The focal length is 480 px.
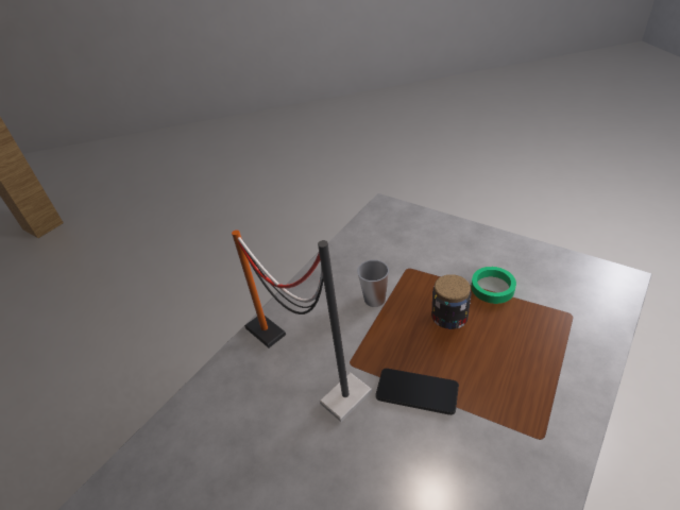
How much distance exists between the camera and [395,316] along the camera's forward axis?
108.4cm

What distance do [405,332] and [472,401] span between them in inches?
8.15

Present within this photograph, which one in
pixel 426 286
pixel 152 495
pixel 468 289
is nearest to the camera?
pixel 152 495

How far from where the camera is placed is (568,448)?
82.4 cm

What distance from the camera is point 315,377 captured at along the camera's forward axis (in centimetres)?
98.0

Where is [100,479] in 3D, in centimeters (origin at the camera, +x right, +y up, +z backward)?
(-43.1, -40.4, -86.0)

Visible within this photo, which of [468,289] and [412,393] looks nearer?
[412,393]

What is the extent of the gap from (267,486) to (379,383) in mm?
279

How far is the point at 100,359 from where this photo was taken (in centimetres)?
194.3

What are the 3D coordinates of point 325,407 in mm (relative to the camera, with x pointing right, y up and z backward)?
(-28, -293, -918)

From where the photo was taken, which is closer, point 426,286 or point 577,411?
point 577,411

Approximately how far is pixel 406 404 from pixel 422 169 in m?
2.072

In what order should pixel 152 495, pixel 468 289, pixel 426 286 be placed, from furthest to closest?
pixel 426 286, pixel 468 289, pixel 152 495

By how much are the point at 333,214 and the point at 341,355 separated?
175.3 centimetres

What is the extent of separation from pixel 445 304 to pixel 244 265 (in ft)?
1.368

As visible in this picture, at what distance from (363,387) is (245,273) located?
1.059 ft

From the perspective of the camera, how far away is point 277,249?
7.766 feet

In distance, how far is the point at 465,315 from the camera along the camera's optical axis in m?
1.019

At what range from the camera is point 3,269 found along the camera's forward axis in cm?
244.8

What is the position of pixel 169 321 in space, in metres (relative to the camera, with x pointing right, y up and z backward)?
(-0.737, -0.287, -2.067)

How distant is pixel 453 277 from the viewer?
1019 millimetres

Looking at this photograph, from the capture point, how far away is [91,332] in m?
2.062
